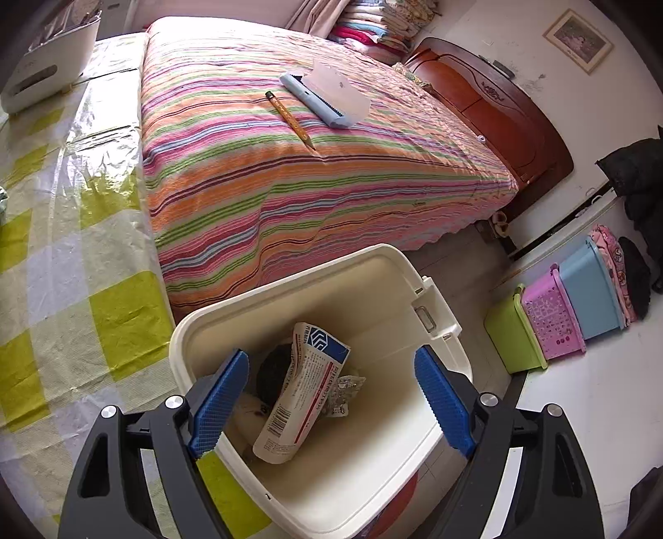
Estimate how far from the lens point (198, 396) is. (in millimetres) Roughly 76 mm.
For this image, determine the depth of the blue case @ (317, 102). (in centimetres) Maybe 30.0 cm.
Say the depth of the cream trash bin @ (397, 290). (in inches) The cream trash bin @ (397, 290) sits about 9.9 in away.
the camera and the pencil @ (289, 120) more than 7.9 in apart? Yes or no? yes
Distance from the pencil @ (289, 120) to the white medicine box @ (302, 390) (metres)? roughly 0.312 m
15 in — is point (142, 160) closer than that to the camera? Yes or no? yes
